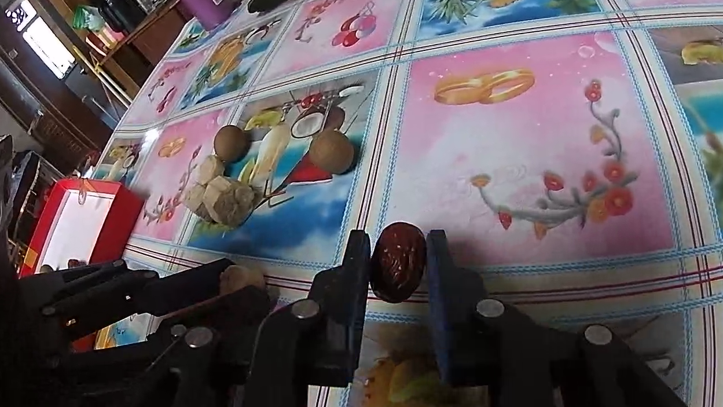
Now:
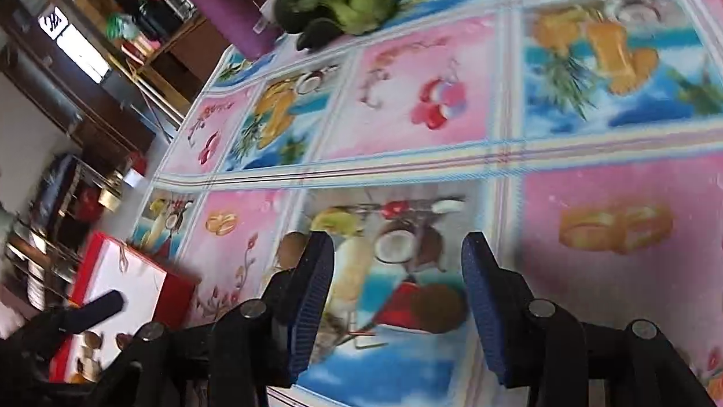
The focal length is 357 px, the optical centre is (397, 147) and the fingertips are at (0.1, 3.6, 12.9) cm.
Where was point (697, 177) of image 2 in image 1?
[558, 50]
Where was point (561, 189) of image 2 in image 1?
[439, 67]
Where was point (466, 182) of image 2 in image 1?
[366, 73]
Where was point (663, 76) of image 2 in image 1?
out of view
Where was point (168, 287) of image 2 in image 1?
[116, 203]
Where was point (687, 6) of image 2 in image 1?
out of view
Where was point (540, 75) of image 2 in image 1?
[435, 2]
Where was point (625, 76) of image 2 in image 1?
out of view
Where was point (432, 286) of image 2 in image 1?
[334, 146]
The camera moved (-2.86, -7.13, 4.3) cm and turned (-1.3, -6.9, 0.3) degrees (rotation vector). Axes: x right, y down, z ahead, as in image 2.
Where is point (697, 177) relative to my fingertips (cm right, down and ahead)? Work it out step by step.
In image 1: (558, 50)
Lens distortion: too large to triangulate
Depth by eye ≈ 12.0 cm
Right of the camera ≈ 13.7 cm
Down from the camera ≈ 1.4 cm
From the fingertips = (right, down, depth) - fingertips = (13.7, 1.4, 12.0) - (0.1, 3.6, 12.9) = (13.6, -2.2, -0.9) cm
Between the fingers? no
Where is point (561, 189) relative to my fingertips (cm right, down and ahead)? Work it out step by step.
In image 1: (439, 67)
Lens distortion: small
Without the rotation = (439, 67) rotated by (1.3, 6.9, -0.3) degrees = (483, 56)
Disparity in y = 56 - 189 = -133 px
Pixels from centre = 56 - 147 = -91 px
Depth = (focal length * move down - pixels from centre * move ahead) / disparity = (357 * (-7.13) - (-91) * 4.3) / (-133) = (-2545.41 - (-391.3)) / (-133) = -2154.11 / (-133) = 16.2 cm
Right of the camera ≈ 8.1 cm
Down from the camera ≈ 2.0 cm
From the fingertips = (right, down, depth) - fingertips = (8.1, 2.0, 16.2) - (0.1, 3.6, 12.9) = (8.0, -1.6, 3.3) cm
Between the fingers? no
